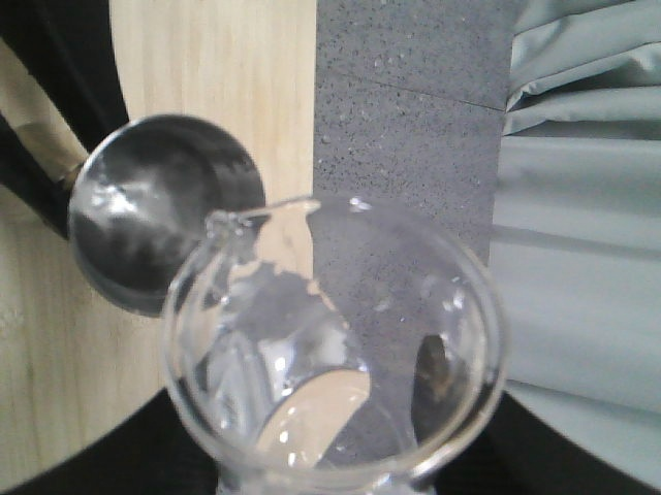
(1) Guess how far the spot at (513, 438) is from the lens. No need to be exact.
Solution: Around 0.07 m.
(2) camera to the spot at (475, 146) distance pls
No need to be exact.
Solution: Around 0.54 m.
(3) i need the depth for the spot at (63, 36)
No need to be exact.
Solution: Around 0.12 m.
(4) What's the z-distance of the spot at (20, 84) from the camera? No need to be exact.
Solution: Around 0.20 m.
